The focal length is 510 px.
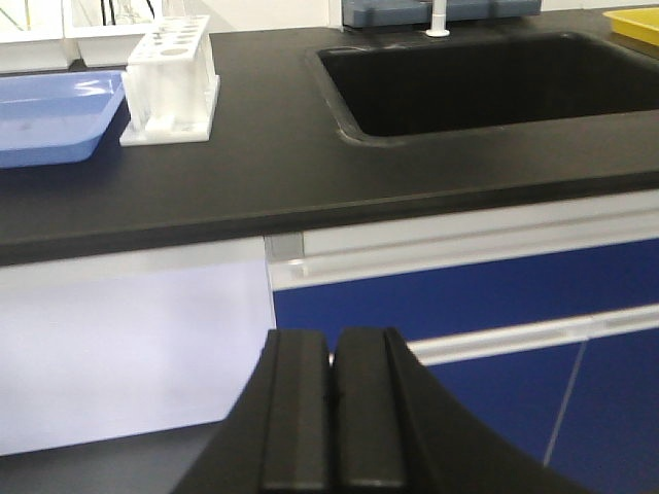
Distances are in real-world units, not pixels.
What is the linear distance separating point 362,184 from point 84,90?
0.473 metres

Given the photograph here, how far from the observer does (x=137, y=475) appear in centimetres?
107.0

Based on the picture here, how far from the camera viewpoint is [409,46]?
94.4 centimetres

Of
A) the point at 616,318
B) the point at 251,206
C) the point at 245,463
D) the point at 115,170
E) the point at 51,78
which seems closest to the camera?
the point at 245,463

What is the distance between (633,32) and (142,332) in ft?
3.502

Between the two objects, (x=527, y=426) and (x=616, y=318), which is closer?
(x=616, y=318)

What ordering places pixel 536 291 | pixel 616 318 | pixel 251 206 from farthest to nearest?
pixel 616 318 → pixel 536 291 → pixel 251 206

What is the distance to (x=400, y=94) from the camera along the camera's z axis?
3.218 feet

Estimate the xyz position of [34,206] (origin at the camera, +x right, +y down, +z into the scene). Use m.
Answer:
(-0.278, -0.026, 0.476)

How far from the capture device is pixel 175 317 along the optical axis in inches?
38.68

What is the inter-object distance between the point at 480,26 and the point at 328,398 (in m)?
1.078

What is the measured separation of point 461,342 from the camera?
626 mm

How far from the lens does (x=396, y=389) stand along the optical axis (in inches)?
3.88

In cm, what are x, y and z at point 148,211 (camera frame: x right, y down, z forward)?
(-16.8, -2.1, 46.5)

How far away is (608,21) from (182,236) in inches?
40.27

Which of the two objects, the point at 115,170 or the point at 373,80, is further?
the point at 373,80

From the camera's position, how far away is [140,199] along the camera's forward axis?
1.593ft

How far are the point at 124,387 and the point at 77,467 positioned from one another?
0.218m

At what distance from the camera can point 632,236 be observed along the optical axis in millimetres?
583

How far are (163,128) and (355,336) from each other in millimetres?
537

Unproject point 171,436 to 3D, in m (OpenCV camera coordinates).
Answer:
(-0.360, 0.454, 1.144)

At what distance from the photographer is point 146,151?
0.574 metres

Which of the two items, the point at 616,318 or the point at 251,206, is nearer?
the point at 251,206
